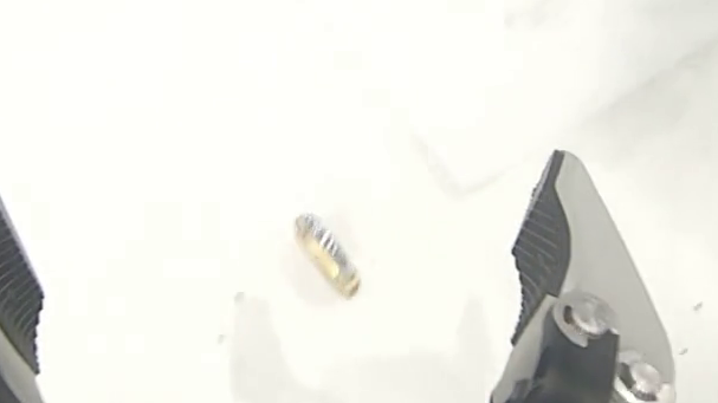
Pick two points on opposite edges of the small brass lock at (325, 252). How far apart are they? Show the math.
True size ~ 5.0 cm
Opposite edges: (299, 216), (355, 291)
Size in the image = sqrt((355 - 299)**2 + (291 - 216)**2) = 94 px
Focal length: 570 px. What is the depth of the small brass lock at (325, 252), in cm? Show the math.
Depth = focal length * true size / size in the image = 570 * 5.0 / 94 = 30.3 cm
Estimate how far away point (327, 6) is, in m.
0.371
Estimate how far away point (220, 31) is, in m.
0.373
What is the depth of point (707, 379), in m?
0.273
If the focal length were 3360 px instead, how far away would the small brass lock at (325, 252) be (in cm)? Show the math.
Depth = focal length * true size / size in the image = 3360 * 5.0 / 94 = 178.7 cm
